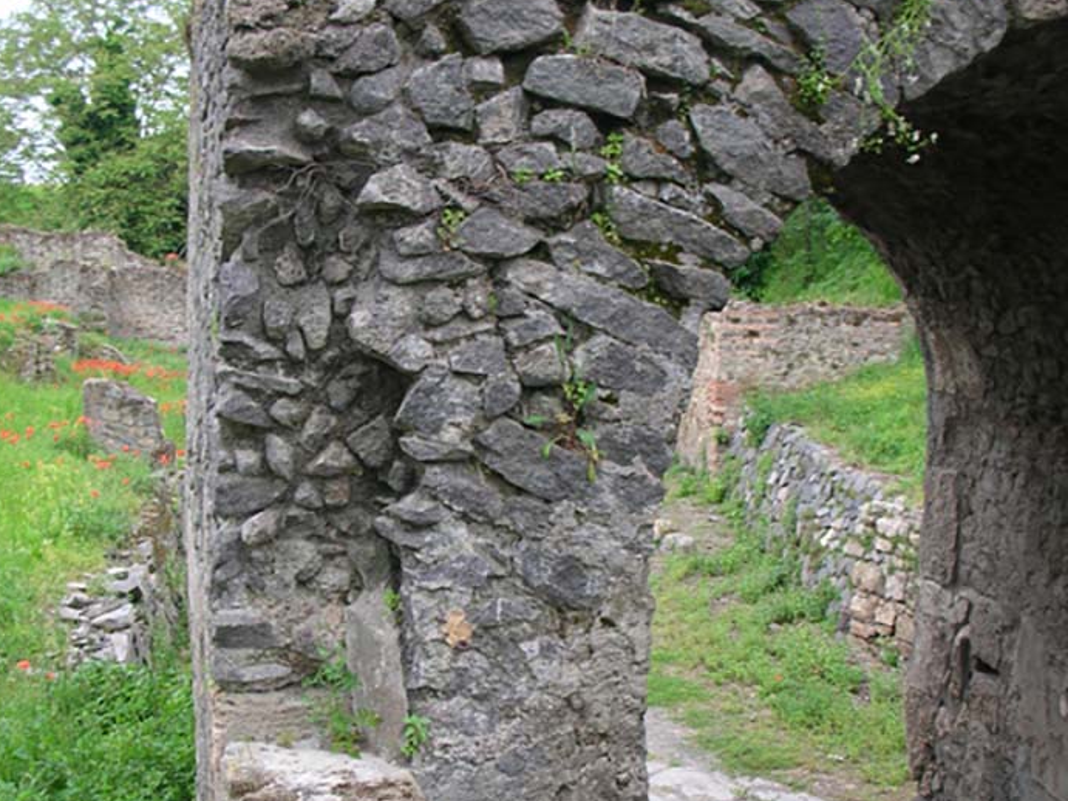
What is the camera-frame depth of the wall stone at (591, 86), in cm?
330.3
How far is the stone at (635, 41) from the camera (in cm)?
331.7
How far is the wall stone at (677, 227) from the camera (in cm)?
336.1
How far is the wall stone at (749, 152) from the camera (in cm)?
335.8
